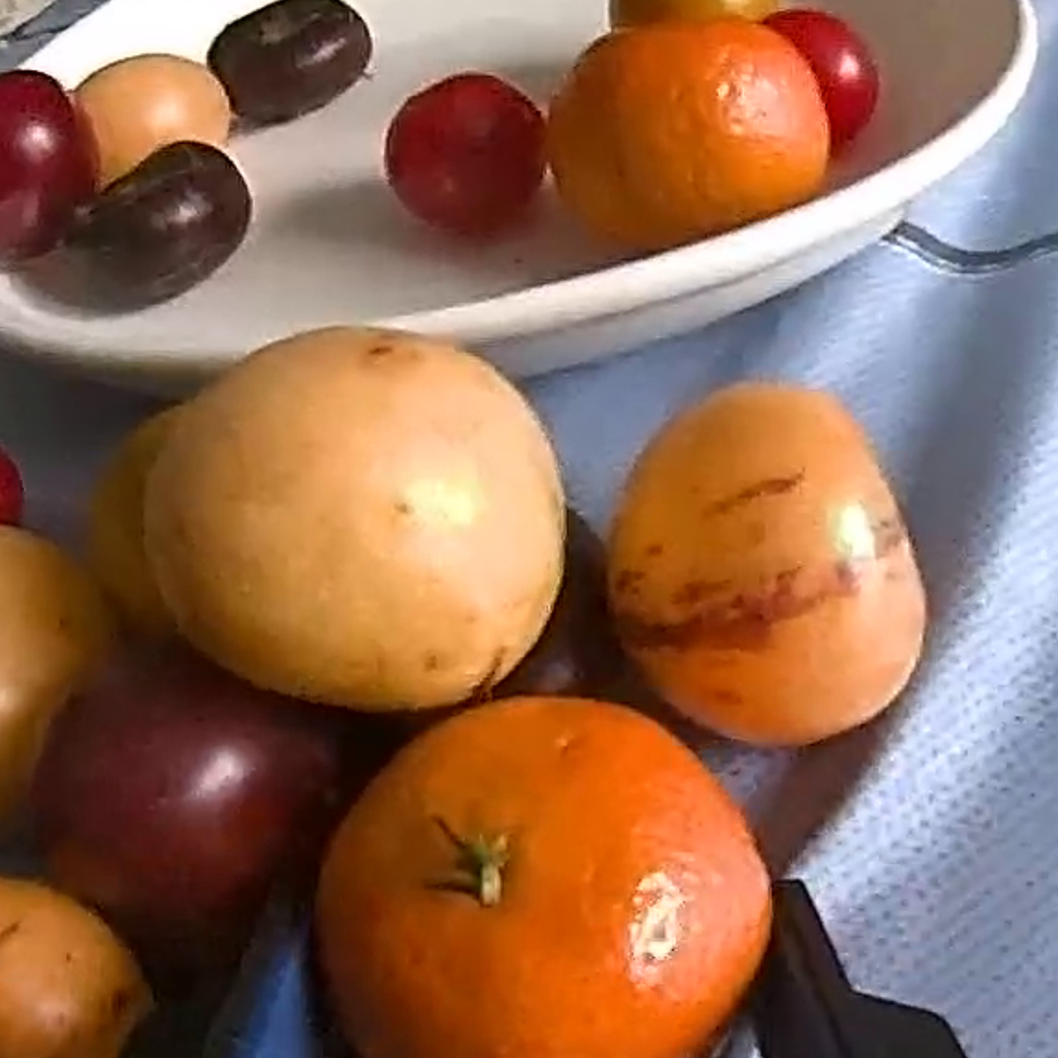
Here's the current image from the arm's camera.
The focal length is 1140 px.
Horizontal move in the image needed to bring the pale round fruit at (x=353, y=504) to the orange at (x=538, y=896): right.
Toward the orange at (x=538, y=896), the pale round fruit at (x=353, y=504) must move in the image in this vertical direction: down.
